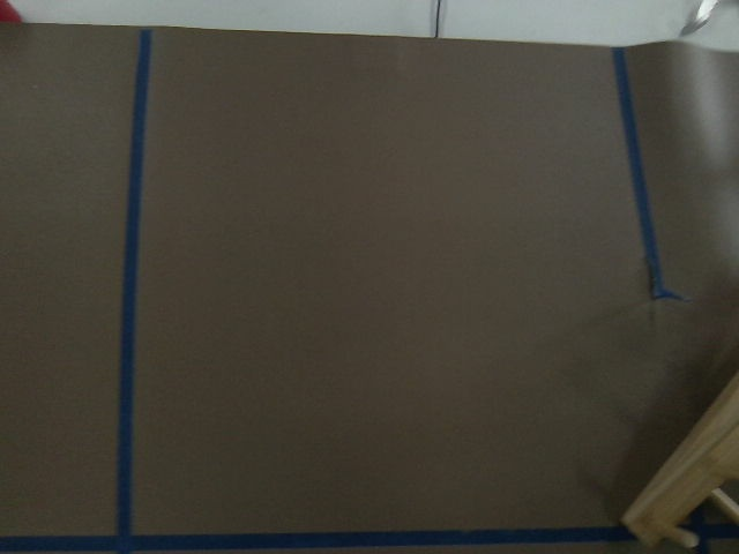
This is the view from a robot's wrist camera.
**Question:** Tell me if the rack at x=694, y=485 is nearer to the camera than 31cm.
**Answer:** No

**Question:** Quick sanity check: pixel x=433, y=268 more than 60cm out from the camera?
**Answer:** No

**Question:** how far away is pixel x=644, y=234 from the camera in this shot
Reply in plain English.
**Answer:** Seen from the camera, pixel x=644, y=234 lies at a depth of 45.4cm.

**Question:** Tell me the distance from the viewpoint to pixel x=42, y=30. Reply in plain English.
**Answer:** The z-distance from the camera to pixel x=42, y=30 is 46.6cm.

**Question:** Which is nearer to us in this shot, pixel x=374, y=134 or pixel x=575, y=501? Reply in plain English.
**Answer:** Comparing how far pixel x=374, y=134 and pixel x=575, y=501 are from the camera, the nearer is pixel x=575, y=501.

**Question:** Estimate the distance that separates the rack at x=694, y=485 and pixel x=77, y=124. Reply in plain English.
**Answer:** The segment joining the rack at x=694, y=485 and pixel x=77, y=124 has a length of 53.3cm.

**Question:** Tell me the distance between the camera and pixel x=701, y=200. Reply in plain English.
**Answer:** From where the picture was taken, pixel x=701, y=200 is about 46.6cm away.

**Question:** I need to know if pixel x=77, y=124 is closer than 91cm to the camera.
**Answer:** Yes

